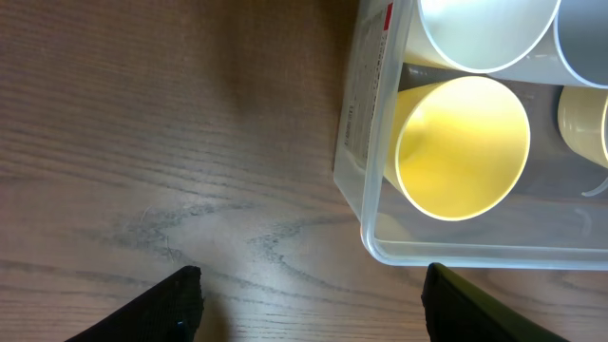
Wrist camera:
Prompt: The surface at (50,329) or the surface at (576,62), which one's closer?
Response: The surface at (576,62)

Prompt: Is the gap between the camera and the surface at (173,176) smaller than 40 centimetres?
Response: Yes

Prompt: ok so the surface at (353,223) and the surface at (498,64), which one is further away from the camera in this shot
Response: The surface at (353,223)

Prompt: depth of the surface at (587,201)
Say it as you would aloud.
Response: Thirty centimetres

Prompt: Roughly how far is the surface at (173,176) from the surface at (498,64) in the actual scene? Say it as you would aloud.
Response: Twenty-one centimetres

